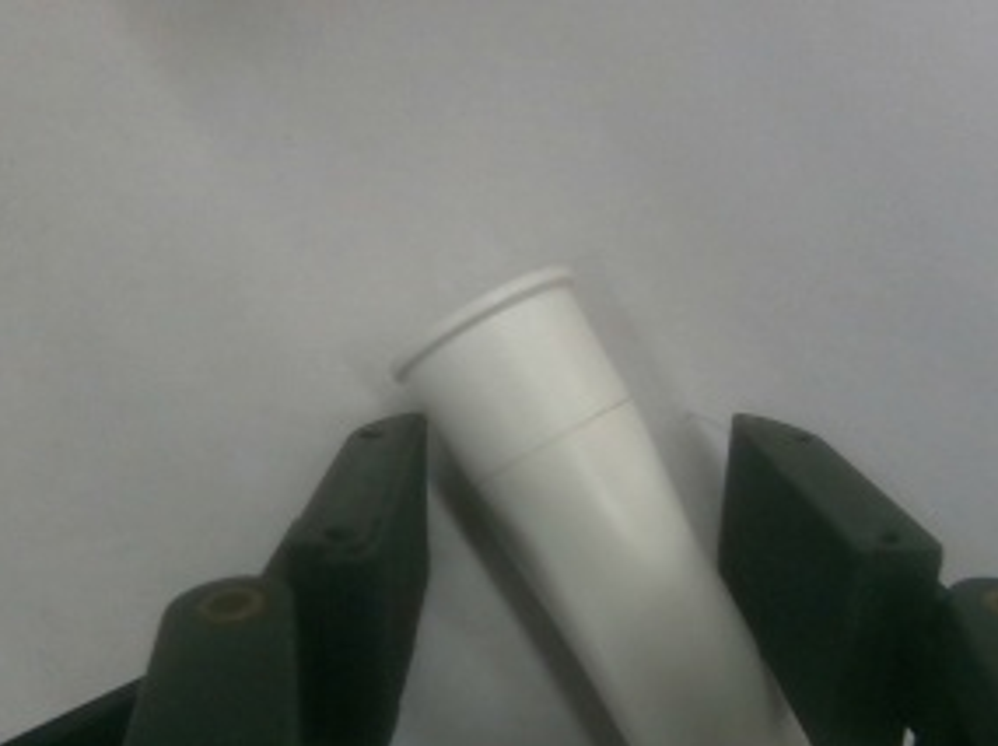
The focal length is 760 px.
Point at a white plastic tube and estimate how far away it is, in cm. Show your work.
Pixel: (509, 376)
Edges: (559, 625), (698, 552)
Apparent size = sqrt((698 - 559)**2 + (625 - 552)**2) = 157 px
True size ~ 1.7 cm
Depth = focal length * true size / apparent size = 760 * 1.7 / 157 = 8.2 cm
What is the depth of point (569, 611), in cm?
8.1
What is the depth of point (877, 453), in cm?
11.9
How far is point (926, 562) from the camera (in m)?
0.066
